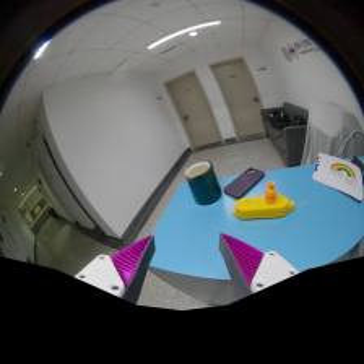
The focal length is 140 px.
Query: Compute the norm of the vector from the gray sofa at [289, 134] to the dark teal mug at [202, 182]. A rough figure will do.
Result: ~152 centimetres
Query: Does the dark teal mug at [202, 182] or the yellow toy boat at [264, 202] sit farther from the camera?
Result: The dark teal mug
Query: Distance of the gray sofa at [289, 134] from the lens? A rough figure will do.
Result: ~121 centimetres
Query: How long is it, the dark teal mug at [202, 182]? A rough figure will do.
Result: ~14 centimetres
Query: Where along the depth axis is the dark phone at [246, 182], counting from the camera? A rough figure will do.
Result: ~46 centimetres
